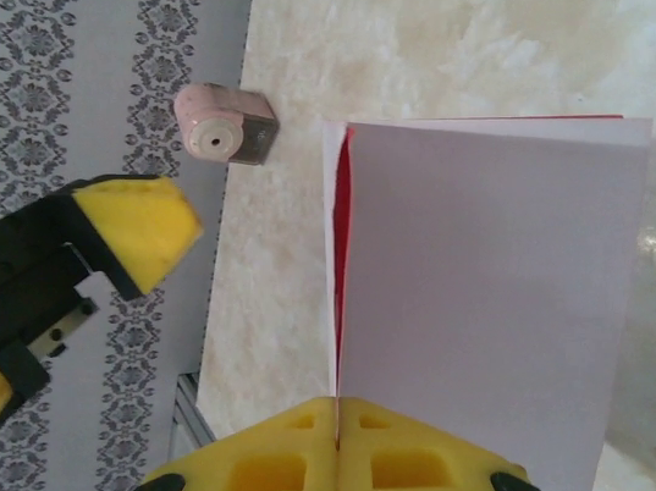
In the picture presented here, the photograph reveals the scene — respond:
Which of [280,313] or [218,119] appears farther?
[280,313]

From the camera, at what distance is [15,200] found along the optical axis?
1.771ft

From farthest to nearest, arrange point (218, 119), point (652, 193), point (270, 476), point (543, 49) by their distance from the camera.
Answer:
point (218, 119), point (543, 49), point (652, 193), point (270, 476)

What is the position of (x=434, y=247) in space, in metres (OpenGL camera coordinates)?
(0.026, 0.000, -0.119)

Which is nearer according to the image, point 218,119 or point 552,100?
point 552,100

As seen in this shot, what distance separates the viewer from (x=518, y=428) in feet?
0.44

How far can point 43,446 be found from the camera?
25.02 inches

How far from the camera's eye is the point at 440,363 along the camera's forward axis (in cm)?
12.7

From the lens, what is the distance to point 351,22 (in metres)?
0.39

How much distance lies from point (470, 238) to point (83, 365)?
2.126 ft

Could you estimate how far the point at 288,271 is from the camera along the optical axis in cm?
46.1

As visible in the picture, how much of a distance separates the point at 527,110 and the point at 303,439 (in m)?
0.24

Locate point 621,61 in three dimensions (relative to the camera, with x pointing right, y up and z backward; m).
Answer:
(0.135, 0.085, -0.218)

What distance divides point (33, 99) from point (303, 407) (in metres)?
0.57

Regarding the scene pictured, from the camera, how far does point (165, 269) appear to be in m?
0.22

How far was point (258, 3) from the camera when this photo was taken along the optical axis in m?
0.53

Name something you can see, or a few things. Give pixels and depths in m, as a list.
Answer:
- letter [490, 310]: 0.125 m
- small pink sharpener [224, 125]: 0.447 m

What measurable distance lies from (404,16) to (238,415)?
17.20 inches
